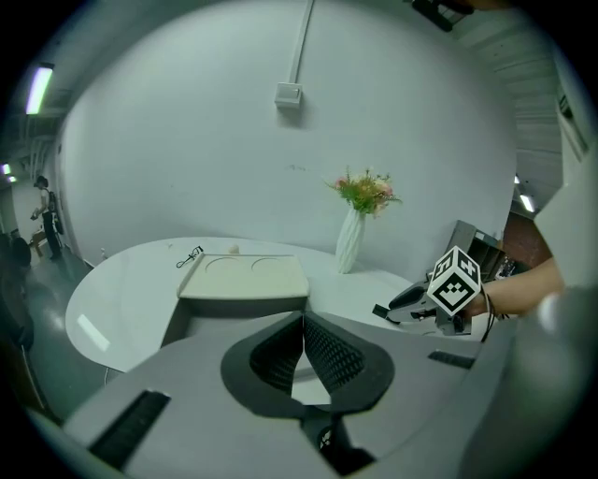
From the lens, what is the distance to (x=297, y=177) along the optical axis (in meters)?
0.51

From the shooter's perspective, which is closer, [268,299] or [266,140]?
[268,299]

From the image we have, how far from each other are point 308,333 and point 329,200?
50.7 cm

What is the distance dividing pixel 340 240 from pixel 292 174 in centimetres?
30.1

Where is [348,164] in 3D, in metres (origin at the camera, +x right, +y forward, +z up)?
(0.180, 0.485, 0.290)

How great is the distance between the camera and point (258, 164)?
485 millimetres

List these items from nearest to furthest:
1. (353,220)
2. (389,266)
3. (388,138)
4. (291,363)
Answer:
(291,363)
(353,220)
(388,138)
(389,266)

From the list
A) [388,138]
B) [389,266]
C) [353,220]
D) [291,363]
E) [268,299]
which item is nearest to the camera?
[291,363]

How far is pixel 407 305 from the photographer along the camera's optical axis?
24.2 cm

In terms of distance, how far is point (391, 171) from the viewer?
0.49m

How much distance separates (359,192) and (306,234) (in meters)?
0.29

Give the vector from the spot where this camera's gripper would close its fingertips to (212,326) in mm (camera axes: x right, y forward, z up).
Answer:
(-173, 105, -108)

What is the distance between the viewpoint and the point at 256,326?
8.1 centimetres

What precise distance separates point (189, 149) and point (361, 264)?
2.841ft

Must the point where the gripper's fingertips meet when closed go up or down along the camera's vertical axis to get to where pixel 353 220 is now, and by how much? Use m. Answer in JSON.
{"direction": "up", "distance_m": 0.110}

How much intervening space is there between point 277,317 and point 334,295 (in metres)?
0.30

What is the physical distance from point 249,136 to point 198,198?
339mm

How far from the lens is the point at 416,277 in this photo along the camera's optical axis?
0.69 m

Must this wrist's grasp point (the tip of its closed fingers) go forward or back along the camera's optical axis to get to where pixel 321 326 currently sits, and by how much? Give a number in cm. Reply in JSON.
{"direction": "back", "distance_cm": 2.7}

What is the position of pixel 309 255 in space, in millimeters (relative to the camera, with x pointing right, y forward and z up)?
(34, 538, -60)

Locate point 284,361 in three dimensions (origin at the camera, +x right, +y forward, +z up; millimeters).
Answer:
(-11, 76, -80)

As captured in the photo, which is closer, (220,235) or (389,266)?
(220,235)

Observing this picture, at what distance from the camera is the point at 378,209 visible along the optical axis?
0.35 metres

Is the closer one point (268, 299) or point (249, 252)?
point (268, 299)

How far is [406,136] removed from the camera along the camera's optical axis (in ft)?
1.40

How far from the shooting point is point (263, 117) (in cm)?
41.8

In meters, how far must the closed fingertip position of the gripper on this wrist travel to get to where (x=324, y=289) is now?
0.28
